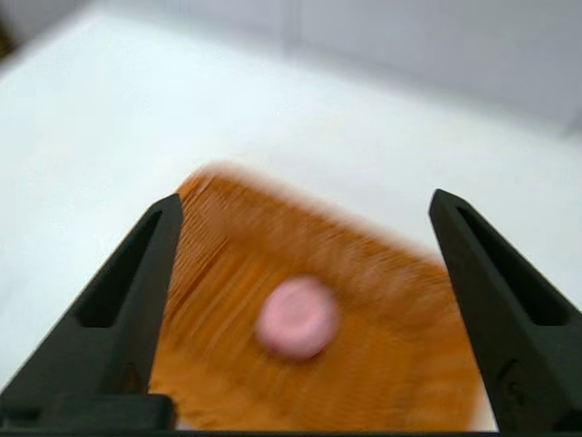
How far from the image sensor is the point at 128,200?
45.1 centimetres

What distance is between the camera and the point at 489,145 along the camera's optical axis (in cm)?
48.5

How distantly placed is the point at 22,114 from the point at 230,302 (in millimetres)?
450

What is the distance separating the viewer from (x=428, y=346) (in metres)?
0.337

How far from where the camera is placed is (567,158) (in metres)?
0.469

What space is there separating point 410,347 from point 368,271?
7.6 centimetres

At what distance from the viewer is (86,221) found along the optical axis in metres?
0.434

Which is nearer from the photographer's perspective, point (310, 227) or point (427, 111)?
point (310, 227)

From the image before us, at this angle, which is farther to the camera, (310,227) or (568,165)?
(568,165)

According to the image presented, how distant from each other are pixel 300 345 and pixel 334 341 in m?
0.049

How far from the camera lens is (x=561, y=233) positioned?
409 millimetres

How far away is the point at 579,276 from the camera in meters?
0.380

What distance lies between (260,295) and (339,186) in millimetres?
161

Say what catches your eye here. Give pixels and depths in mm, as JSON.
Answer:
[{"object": "basket", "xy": [402, 340], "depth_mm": 346}, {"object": "peach", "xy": [297, 315], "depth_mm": 315}]

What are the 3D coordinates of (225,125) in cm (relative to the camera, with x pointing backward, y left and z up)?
(-52.5, 8.9, 12.5)

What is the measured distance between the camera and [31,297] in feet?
1.246

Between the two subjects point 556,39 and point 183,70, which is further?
point 183,70

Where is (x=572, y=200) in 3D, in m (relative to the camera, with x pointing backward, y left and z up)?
(-0.433, -0.300, 0.019)
